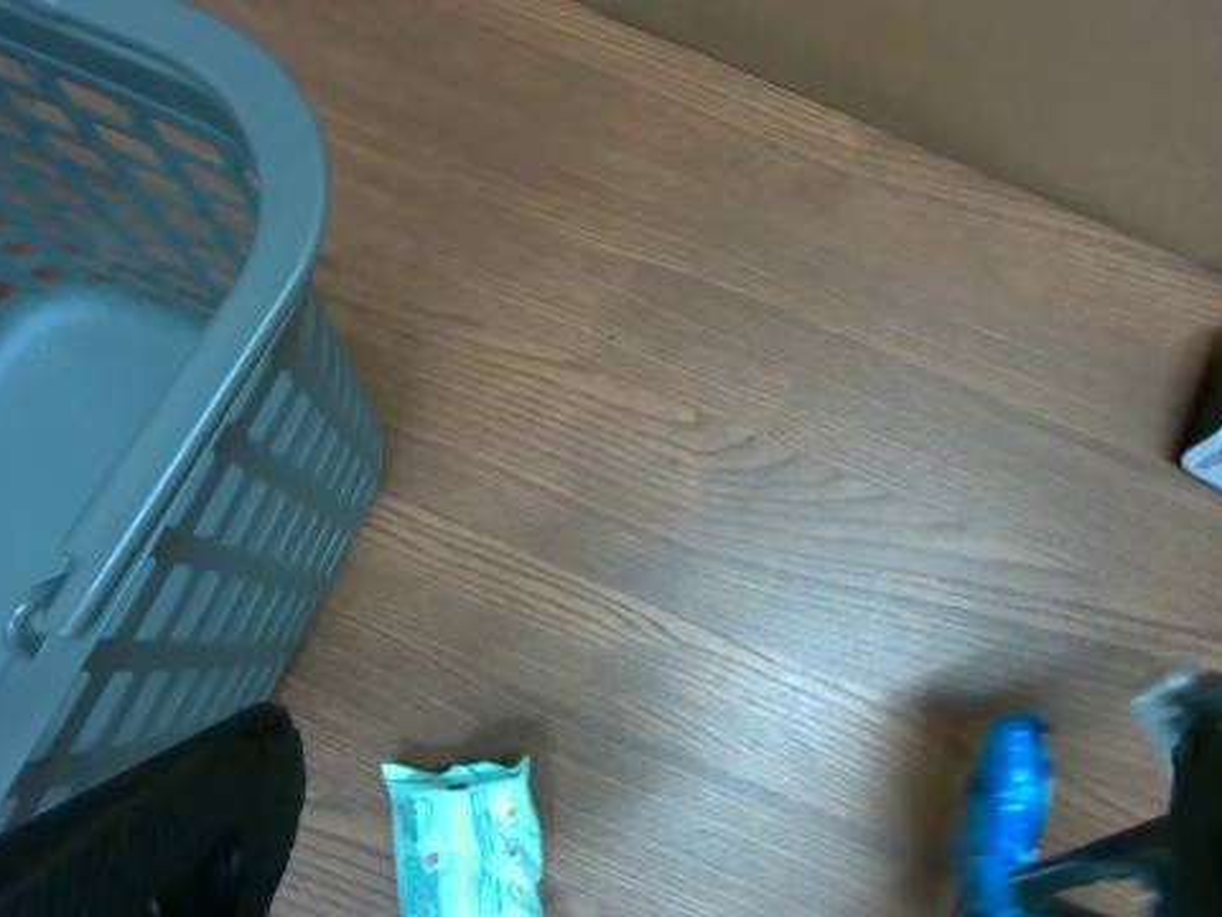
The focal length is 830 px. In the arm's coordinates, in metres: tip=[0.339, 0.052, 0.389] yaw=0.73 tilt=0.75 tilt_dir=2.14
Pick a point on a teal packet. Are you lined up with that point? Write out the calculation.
Teal packet: pixel (459, 811)
Going straight down, the gripper lands at: (624, 710)
Gap right in the image ≈ -0.082 m
Gap up in the image ≈ -0.049 m
Image right, in the arm's axes = (cos(yaw), sin(yaw)) = (cos(0.73), sin(0.73)) = (0.745, 0.667)
Image up, in the arm's axes = (-sin(yaw), cos(yaw)) = (-0.667, 0.745)
Move = gap right * image right + gap up * image up = -0.082 * (0.745, 0.667) + (-0.049) * (-0.667, 0.745) = (-0.028, -0.091) m
Goal = tip + move = (0.339, 0.052) + (-0.028, -0.091) = (0.311, -0.039) m
Length of the move = sqrt((-0.028)^2 + (-0.091)^2) = 0.095 m
Lined up (within 0.02 m)? 0.095 >= 0.02, so no
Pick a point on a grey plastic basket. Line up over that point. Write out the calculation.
Grey plastic basket: pixel (148, 447)
Going straight down, the gripper lands at: (624, 710)
Gap right in the image ≈ -0.134 m
Gap up in the image ≈ 0.068 m
Image right, in the arm's axes = (cos(yaw), sin(yaw)) = (cos(0.73), sin(0.73)) = (0.745, 0.667)
Image up, in the arm's axes = (-sin(yaw), cos(yaw)) = (-0.667, 0.745)
Move = gap right * image right + gap up * image up = -0.134 * (0.745, 0.667) + 0.068 * (-0.667, 0.745) = (-0.145, -0.039) m
Goal = tip + move = (0.339, 0.052) + (-0.145, -0.039) = (0.194, 0.013) m
Length of the move = sqrt((-0.145)^2 + (-0.039)^2) = 0.150 m
Already lined up (within 0.02 m)? 0.150 >= 0.02, so no
